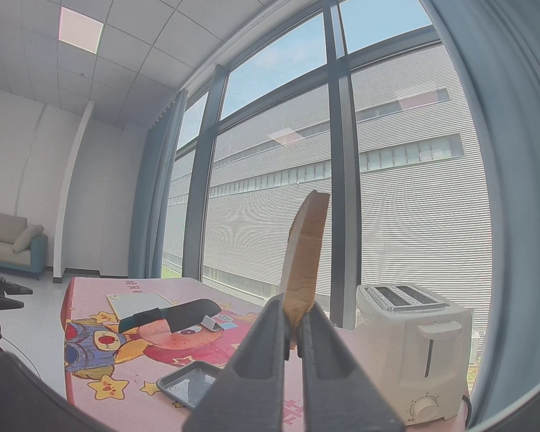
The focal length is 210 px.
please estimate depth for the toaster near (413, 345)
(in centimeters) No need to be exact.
18 centimeters
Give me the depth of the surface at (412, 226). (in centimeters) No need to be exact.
68 centimeters
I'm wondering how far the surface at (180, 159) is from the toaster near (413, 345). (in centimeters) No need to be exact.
280 centimeters
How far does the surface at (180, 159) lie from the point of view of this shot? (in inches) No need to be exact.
99 inches
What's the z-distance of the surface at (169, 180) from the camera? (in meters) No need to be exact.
2.34 meters
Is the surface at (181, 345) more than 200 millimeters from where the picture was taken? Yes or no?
yes
